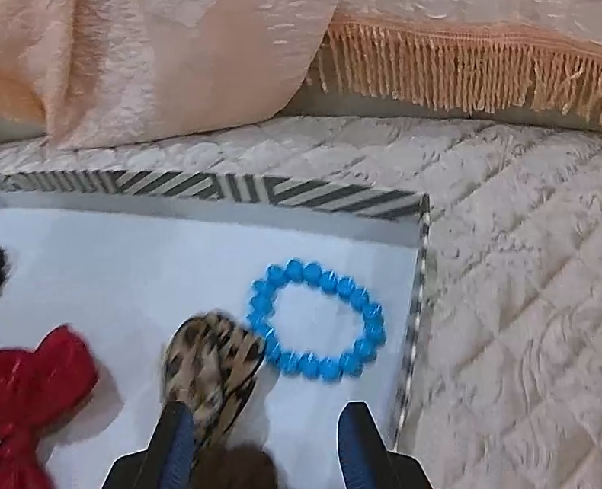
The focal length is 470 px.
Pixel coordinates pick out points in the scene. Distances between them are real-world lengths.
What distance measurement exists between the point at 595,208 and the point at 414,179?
0.11 m

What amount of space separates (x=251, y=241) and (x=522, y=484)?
0.597 feet

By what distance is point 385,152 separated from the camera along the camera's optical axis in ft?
0.95

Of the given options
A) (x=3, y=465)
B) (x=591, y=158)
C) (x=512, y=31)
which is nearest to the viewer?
(x=3, y=465)

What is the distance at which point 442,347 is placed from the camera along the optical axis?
203mm

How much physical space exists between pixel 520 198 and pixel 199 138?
0.22 metres

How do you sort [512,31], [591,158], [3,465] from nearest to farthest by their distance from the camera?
[3,465], [512,31], [591,158]

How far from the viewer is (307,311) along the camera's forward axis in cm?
22.3

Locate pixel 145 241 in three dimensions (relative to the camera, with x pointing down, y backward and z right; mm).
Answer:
(-3, -271, -93)

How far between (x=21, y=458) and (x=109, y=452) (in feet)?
0.15

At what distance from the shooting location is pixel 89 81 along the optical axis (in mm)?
331

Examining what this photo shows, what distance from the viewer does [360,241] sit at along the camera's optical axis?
24.4cm

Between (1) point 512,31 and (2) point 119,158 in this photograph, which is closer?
(1) point 512,31

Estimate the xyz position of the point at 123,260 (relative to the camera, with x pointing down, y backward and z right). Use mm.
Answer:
(8, -265, -105)

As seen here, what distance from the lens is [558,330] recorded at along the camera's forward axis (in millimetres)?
196

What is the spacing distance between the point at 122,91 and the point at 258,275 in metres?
0.20

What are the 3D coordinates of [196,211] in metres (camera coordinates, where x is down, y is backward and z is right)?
(-0.020, -0.268, -0.060)

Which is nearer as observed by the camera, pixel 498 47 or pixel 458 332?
pixel 458 332

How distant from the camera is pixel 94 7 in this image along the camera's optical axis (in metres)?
0.29

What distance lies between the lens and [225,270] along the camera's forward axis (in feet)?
0.81

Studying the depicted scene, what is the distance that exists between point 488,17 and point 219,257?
20.3cm

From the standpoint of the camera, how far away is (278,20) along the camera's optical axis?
0.25m

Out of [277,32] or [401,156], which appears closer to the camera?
[277,32]
